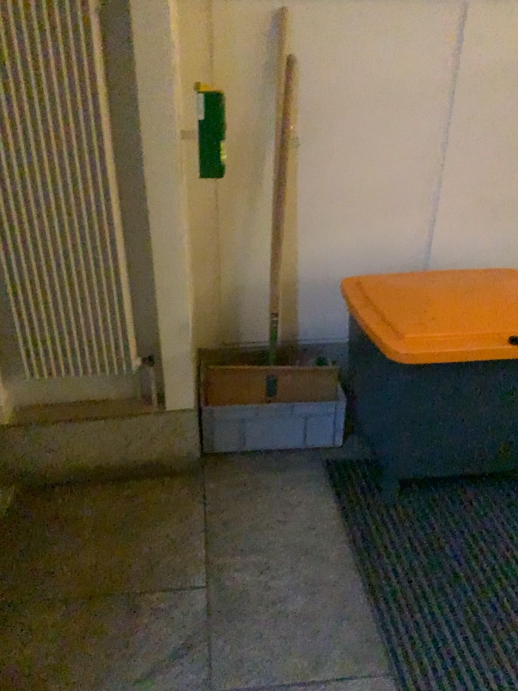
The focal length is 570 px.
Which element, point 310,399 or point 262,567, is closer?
point 262,567

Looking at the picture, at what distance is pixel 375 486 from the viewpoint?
2178 millimetres

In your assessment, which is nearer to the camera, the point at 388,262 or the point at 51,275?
the point at 51,275

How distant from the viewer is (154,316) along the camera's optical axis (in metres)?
2.01

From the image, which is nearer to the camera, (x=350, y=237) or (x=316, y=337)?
(x=350, y=237)

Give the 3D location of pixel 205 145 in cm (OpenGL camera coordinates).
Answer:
(-17, 63, -188)

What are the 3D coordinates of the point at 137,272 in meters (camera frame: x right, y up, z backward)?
(-0.41, 0.22, -1.93)

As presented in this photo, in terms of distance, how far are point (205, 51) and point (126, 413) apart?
1340mm

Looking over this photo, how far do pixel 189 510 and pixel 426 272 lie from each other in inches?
51.0

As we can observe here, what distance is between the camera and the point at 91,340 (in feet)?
6.61

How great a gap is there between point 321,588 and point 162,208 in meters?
1.28

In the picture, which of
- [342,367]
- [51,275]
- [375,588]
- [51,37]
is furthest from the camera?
[342,367]

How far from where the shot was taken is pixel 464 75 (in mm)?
2150

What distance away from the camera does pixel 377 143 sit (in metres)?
2.23

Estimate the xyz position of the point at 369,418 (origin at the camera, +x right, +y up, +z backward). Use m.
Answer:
(0.39, -0.28, -2.02)

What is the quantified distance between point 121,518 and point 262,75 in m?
1.66

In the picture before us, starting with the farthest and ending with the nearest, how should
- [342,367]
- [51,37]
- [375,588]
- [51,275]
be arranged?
[342,367]
[51,275]
[375,588]
[51,37]

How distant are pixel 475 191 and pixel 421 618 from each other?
5.36 ft

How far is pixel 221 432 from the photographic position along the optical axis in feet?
7.60

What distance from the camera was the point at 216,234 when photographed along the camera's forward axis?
237 cm

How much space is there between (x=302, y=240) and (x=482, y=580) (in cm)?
141

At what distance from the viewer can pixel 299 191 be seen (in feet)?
7.51

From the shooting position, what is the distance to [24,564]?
184 centimetres
